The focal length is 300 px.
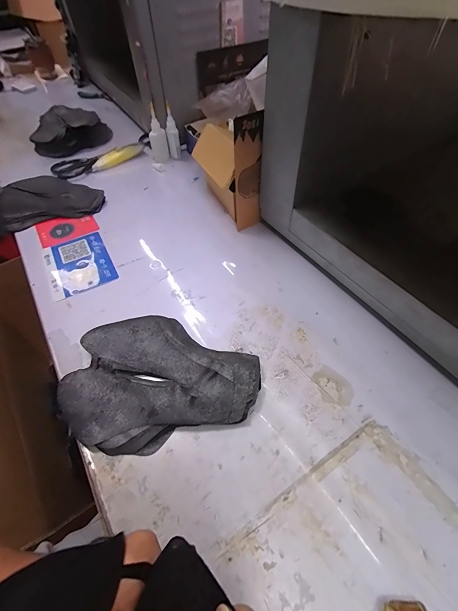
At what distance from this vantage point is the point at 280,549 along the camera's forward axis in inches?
12.43

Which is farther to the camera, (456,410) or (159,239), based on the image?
(159,239)

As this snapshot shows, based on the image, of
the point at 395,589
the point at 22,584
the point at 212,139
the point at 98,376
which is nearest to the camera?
the point at 22,584

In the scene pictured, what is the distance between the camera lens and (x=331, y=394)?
416 millimetres

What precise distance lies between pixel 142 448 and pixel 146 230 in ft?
1.489

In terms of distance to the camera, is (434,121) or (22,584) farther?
(434,121)

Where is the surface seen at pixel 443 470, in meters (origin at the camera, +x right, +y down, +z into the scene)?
(0.255, 0.196, 0.355)

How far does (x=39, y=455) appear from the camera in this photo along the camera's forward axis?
100.6cm

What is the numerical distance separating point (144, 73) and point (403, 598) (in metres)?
0.996

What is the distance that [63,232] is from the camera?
65.4cm

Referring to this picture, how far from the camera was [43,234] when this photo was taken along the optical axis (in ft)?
2.133

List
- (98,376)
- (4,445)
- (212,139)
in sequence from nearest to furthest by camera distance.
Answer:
(98,376) < (212,139) < (4,445)

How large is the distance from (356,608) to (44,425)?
3.507ft

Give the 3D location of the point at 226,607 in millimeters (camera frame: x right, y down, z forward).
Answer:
(-2, 195, 193)

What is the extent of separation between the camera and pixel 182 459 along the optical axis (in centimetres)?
37.1

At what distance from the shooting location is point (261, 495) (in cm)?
34.5

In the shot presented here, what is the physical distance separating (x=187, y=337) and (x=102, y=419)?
0.162 m

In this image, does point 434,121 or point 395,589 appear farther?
point 434,121

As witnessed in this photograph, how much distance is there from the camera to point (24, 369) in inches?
40.00

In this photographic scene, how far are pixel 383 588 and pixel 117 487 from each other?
29.7cm

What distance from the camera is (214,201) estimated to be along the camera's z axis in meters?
0.709

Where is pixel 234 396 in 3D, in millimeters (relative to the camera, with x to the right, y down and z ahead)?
(7, 122, 403)

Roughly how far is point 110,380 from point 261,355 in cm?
22.2
